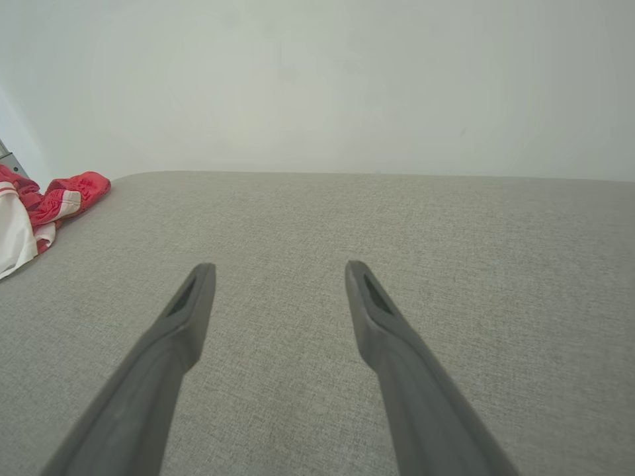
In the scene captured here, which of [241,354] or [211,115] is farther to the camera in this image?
[211,115]

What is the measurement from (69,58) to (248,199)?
68.0 centimetres

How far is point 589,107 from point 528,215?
27.2 cm

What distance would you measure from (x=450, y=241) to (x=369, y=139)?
34.5 cm

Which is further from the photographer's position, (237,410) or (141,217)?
(141,217)

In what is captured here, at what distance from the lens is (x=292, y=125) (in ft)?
1.958

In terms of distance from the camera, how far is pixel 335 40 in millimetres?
501

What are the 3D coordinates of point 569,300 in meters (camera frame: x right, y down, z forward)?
(0.147, 0.036, 0.192)

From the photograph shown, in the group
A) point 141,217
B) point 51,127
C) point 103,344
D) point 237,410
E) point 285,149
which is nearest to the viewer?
point 237,410

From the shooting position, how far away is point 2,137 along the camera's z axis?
0.996 metres

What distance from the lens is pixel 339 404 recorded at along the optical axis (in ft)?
0.525

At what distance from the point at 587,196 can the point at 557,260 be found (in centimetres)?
11.4

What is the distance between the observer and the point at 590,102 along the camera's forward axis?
42.6 centimetres

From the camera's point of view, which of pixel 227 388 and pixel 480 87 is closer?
pixel 227 388

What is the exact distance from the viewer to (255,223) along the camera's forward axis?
328mm

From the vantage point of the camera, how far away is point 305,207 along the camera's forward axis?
0.344 meters

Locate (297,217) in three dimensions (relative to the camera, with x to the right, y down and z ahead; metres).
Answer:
(-0.020, -0.020, 0.324)

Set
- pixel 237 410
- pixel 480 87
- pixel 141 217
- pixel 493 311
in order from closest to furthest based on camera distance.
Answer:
pixel 237 410 < pixel 493 311 < pixel 141 217 < pixel 480 87

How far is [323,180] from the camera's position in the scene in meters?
0.409

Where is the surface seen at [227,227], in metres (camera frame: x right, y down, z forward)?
(-0.092, -0.012, 0.330)

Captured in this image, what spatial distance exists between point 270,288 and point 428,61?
1.347 ft

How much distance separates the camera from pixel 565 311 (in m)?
0.187

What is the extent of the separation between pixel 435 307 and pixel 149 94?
28.71 inches
